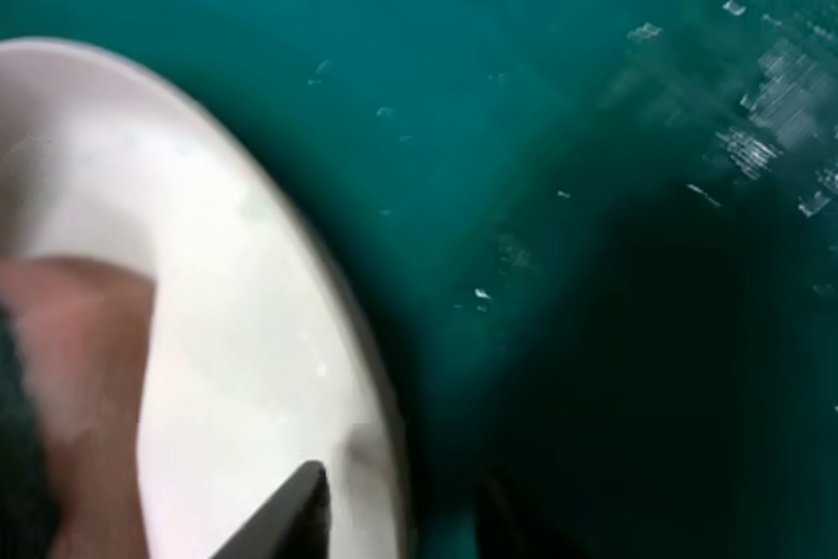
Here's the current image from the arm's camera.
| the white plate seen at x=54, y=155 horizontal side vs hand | Left. |
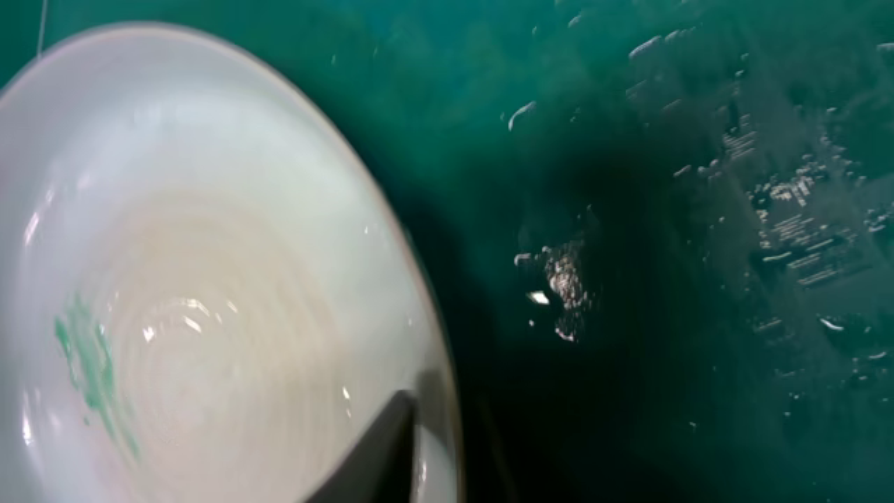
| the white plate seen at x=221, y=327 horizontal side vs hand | Left. |
